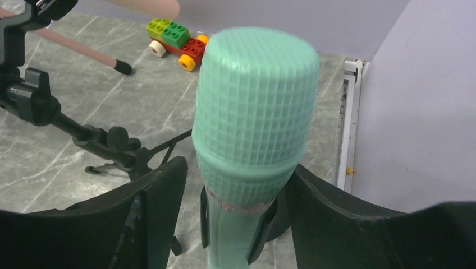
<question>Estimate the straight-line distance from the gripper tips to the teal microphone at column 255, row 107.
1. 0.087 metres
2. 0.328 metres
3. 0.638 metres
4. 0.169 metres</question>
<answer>1</answer>
